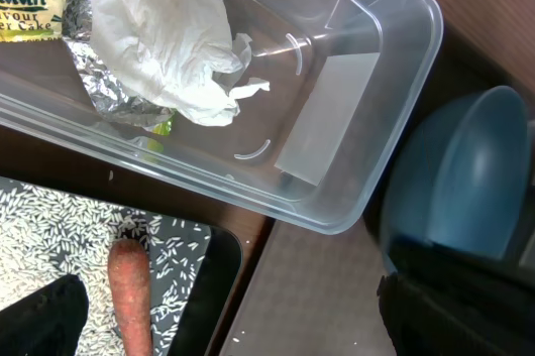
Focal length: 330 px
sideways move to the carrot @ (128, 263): 0.065m left.
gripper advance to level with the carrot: 0.093m.
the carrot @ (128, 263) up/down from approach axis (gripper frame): 0.072m down.
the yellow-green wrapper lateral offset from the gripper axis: 0.121m left.
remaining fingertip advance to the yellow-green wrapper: 0.119m.
